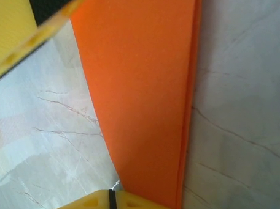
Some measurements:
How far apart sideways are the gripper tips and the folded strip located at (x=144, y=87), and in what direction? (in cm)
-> right: 0.8 centimeters
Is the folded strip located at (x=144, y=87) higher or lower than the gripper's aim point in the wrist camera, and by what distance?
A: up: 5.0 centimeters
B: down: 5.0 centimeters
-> A
